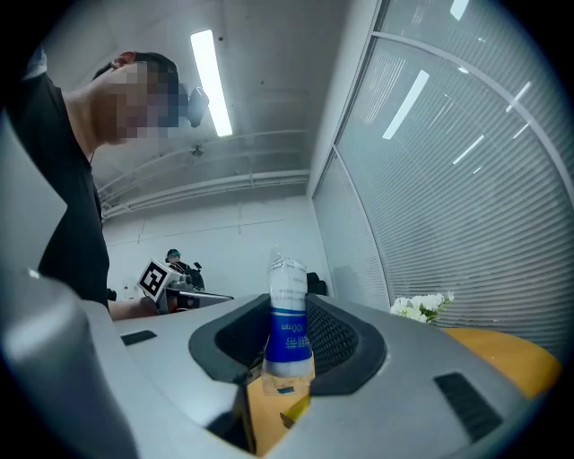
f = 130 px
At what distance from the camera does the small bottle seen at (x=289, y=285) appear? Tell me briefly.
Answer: Around 0.104 m.
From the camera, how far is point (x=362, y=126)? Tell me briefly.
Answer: Estimated at 0.823 m.
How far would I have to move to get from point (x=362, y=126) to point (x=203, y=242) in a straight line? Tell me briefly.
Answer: About 2.735 m apart.
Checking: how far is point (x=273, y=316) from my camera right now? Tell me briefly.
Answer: 0.096 m or so.
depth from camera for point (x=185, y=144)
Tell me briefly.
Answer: Maybe 2.001 m.
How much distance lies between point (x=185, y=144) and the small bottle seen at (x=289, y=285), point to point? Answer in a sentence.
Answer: The distance is about 3.226 m.
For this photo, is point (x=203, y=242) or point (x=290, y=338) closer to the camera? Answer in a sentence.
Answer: Pretty sure it's point (x=290, y=338).
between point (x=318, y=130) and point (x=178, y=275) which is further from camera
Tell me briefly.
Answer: Looks like point (x=318, y=130).
